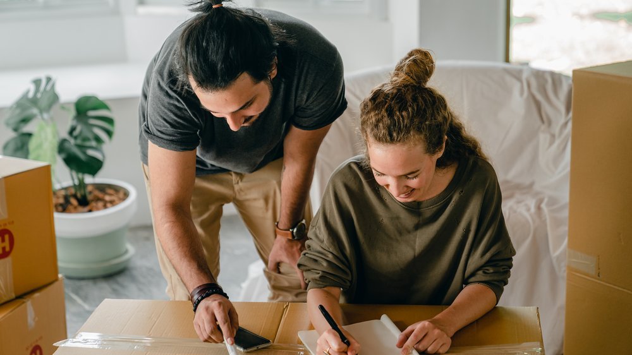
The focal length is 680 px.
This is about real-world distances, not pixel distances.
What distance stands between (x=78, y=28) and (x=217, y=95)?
2.53 meters

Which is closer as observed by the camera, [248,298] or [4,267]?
[4,267]

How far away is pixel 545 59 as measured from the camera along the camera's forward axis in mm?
3154

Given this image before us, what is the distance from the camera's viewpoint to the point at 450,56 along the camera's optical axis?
2885 millimetres

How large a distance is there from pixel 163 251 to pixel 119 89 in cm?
156

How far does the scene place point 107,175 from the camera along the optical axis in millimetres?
3117

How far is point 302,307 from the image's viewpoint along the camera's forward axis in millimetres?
1332

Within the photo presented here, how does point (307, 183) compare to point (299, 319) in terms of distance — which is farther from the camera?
point (307, 183)

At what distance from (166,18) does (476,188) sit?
236cm

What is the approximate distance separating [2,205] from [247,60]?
68cm

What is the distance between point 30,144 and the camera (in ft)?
8.27

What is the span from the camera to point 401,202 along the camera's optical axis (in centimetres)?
135

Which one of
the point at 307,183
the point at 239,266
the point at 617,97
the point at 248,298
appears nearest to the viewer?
the point at 617,97

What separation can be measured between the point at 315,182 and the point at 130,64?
1.60m

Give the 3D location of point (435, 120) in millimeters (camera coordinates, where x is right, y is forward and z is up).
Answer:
(224, 1264, 106)

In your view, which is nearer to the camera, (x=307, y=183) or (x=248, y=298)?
(x=307, y=183)

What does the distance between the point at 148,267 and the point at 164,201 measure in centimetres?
147

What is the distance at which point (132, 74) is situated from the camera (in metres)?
3.26

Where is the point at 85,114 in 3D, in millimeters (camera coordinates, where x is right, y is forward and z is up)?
(-890, 2600, 242)

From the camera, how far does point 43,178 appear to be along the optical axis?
5.15 ft

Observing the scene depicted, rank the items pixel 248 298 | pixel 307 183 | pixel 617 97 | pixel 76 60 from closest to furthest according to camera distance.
pixel 617 97 < pixel 307 183 < pixel 248 298 < pixel 76 60

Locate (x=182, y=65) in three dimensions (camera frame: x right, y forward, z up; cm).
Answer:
(-24, 123, 20)

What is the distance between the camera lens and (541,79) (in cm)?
245
